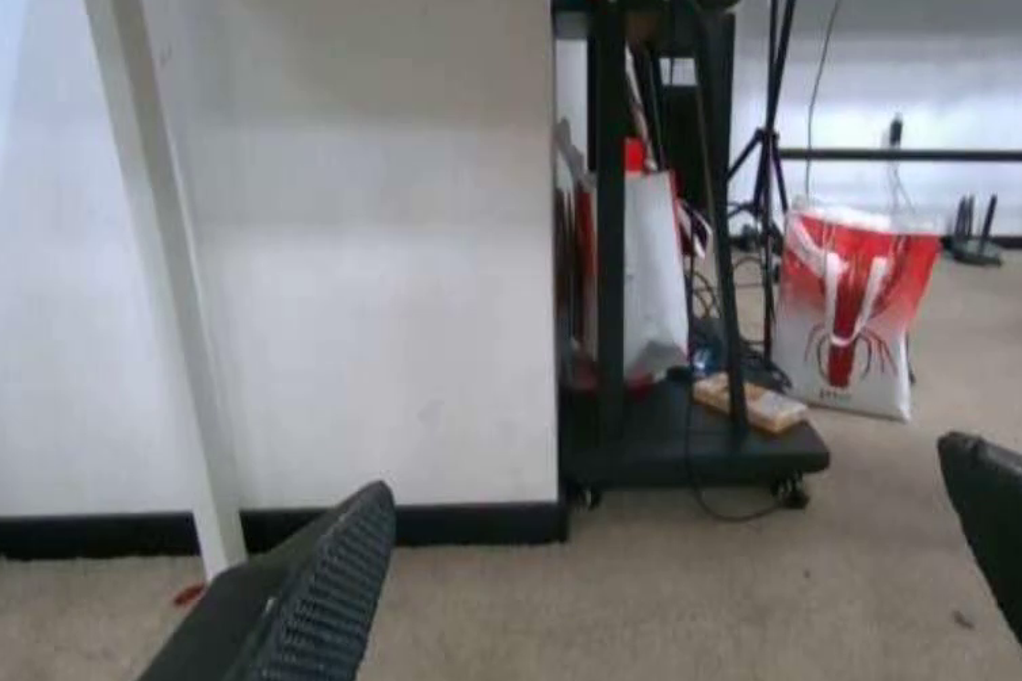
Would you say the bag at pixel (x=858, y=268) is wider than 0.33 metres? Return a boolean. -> False
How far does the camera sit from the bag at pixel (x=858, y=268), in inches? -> Close to 49.9 inches.
